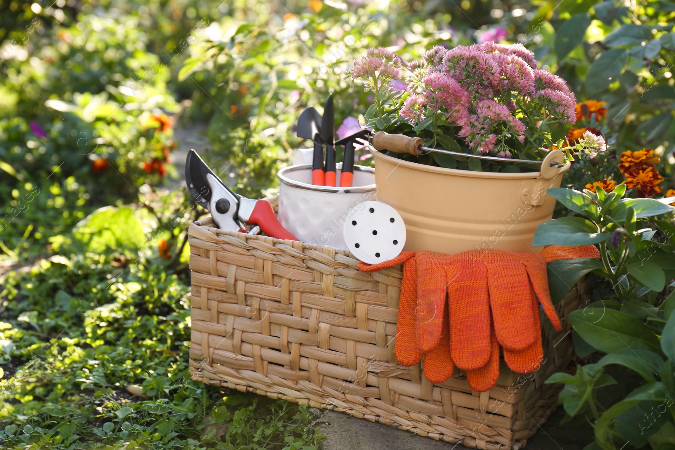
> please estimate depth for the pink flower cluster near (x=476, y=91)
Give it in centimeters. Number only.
85
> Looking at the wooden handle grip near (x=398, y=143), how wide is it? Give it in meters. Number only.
0.02
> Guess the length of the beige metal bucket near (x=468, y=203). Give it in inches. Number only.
7
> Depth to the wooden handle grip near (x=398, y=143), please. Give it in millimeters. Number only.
842
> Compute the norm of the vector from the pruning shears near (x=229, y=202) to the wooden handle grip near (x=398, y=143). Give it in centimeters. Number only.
22
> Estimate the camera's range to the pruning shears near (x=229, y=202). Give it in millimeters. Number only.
954
